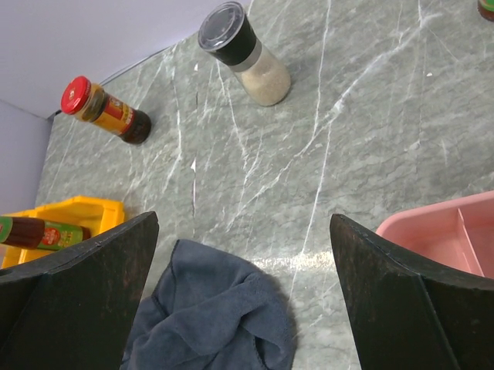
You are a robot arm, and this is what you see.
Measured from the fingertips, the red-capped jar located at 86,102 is 43 centimeters away.
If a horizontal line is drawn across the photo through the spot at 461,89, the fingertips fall below it.
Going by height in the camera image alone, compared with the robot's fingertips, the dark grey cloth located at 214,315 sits lower.
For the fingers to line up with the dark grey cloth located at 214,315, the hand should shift 4 centimeters to the left.
